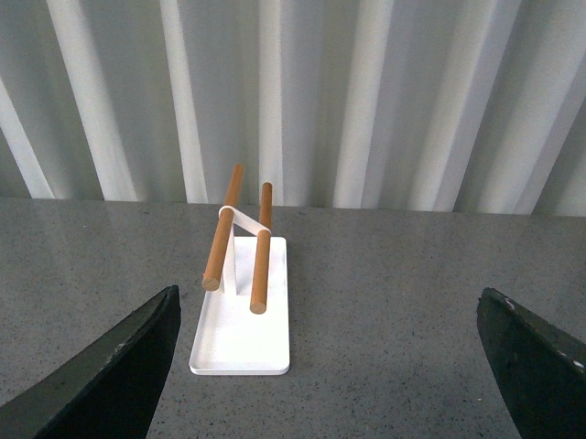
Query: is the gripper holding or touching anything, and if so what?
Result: No, nothing is between the jaws or in contact with them.
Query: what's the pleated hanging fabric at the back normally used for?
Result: blocking light or giving privacy
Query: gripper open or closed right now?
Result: wide open
Query: Next: the rack seen at (x=240, y=302) or the spot at pixel (x=380, y=83), which is closer to the camera?
Result: the rack seen at (x=240, y=302)
